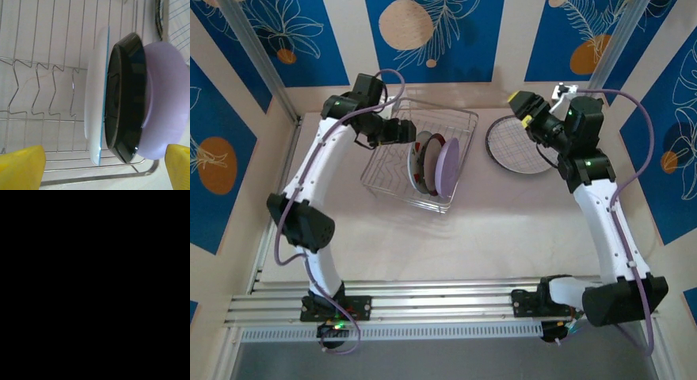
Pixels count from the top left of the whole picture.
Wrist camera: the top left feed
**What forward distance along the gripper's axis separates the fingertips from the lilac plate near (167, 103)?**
Roughly 98mm

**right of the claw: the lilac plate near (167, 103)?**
Yes

